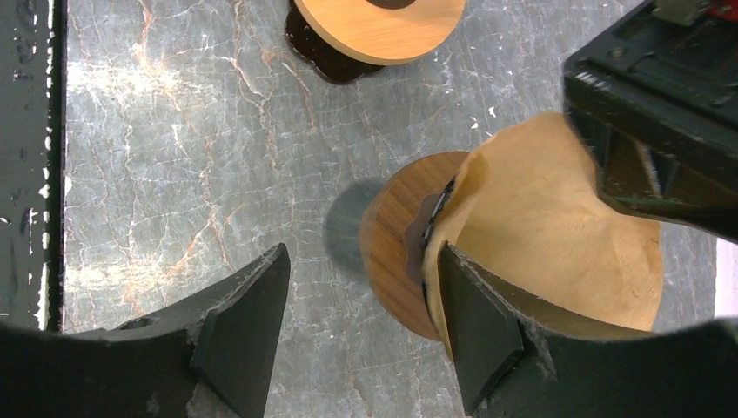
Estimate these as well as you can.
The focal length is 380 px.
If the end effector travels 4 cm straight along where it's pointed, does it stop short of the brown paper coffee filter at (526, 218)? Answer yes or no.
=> no
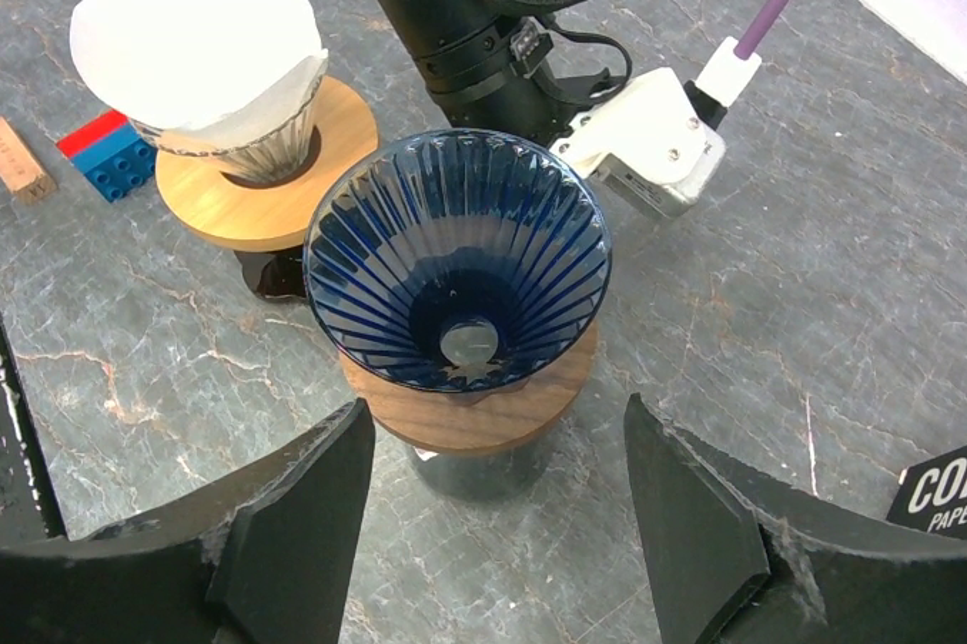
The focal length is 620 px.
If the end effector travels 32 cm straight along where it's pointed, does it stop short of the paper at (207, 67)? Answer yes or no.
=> no
